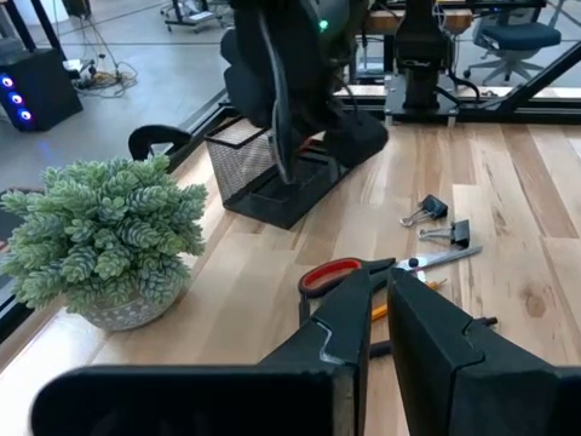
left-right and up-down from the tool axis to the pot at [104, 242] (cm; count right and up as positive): [-19.5, -5.9]
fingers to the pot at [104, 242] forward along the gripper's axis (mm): 171
